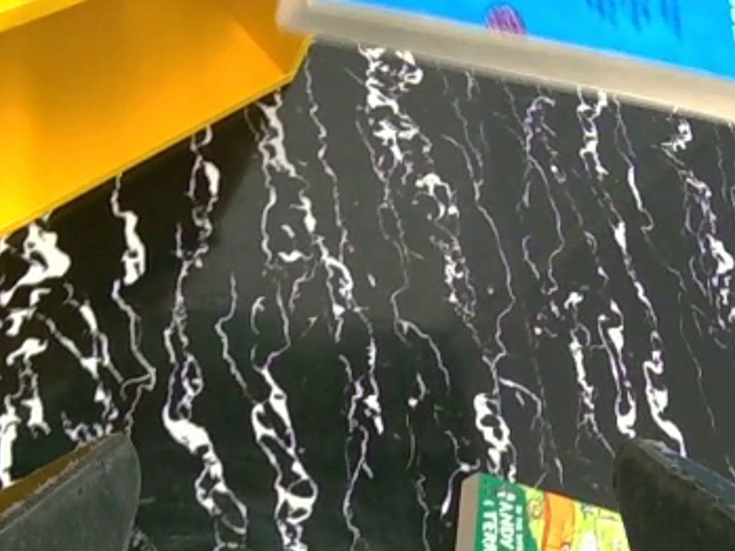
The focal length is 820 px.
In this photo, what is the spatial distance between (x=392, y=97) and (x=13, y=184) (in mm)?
315

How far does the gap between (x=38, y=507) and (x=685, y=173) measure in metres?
0.812

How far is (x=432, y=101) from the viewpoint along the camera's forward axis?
714 mm

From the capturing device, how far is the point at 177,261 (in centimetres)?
54.3

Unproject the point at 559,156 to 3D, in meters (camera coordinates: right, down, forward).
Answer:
(0.174, -0.107, 0.751)

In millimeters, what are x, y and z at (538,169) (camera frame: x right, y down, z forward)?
(151, -93, 731)

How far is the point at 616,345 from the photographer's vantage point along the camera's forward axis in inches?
26.33

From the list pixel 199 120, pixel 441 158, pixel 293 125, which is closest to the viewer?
pixel 199 120

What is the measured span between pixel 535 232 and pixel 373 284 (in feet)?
0.564

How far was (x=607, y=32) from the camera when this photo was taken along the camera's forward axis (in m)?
0.291

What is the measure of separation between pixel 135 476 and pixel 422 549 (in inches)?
15.82

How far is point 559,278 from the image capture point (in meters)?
0.679

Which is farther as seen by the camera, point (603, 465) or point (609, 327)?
point (609, 327)

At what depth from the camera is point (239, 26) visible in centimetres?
64.4

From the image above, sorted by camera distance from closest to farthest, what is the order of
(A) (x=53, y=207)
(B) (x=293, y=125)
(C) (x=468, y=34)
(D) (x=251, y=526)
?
(C) (x=468, y=34)
(D) (x=251, y=526)
(A) (x=53, y=207)
(B) (x=293, y=125)

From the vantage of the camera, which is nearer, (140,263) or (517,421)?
(140,263)

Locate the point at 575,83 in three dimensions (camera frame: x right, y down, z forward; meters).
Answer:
(0.077, -0.070, 0.307)

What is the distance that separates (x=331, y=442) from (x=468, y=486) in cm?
9.7

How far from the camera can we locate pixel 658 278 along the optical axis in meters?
0.729

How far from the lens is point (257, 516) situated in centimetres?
48.1

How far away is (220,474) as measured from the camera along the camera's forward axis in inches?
19.11

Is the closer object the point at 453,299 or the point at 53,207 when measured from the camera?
the point at 53,207

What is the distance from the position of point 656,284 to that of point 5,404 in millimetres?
534
